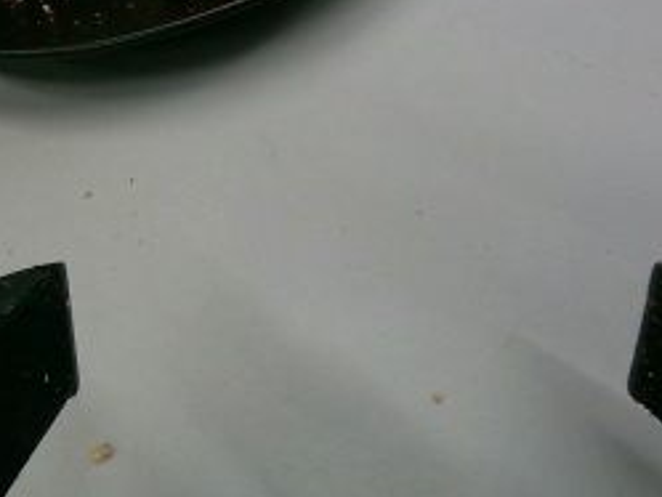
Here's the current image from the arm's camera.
Estimate the true distance between the spot at 413,110 and the spot at 301,333.
Answer: approximately 74 millimeters
Between the spot at 136,352 and the spot at 413,110, how much farther out is the latter?
Answer: approximately 36 millimeters
Please report the distance between the lens and the spot at 386,102.
Answer: approximately 166 millimeters
Where along the depth axis is the spot at 572,78, counting from the camera?
Answer: approximately 164 millimeters
For the log: distance between the spot at 221,6 and the spot at 136,352?
Answer: approximately 98 millimeters
What is the depth value of the spot at 221,6?
Answer: approximately 160 millimeters
Kindly provide the distance between the spot at 474,267 and the spot at 386,102.
Answer: approximately 59 millimeters
is the camera less than 82 millimeters away from the spot at 301,333
Answer: no
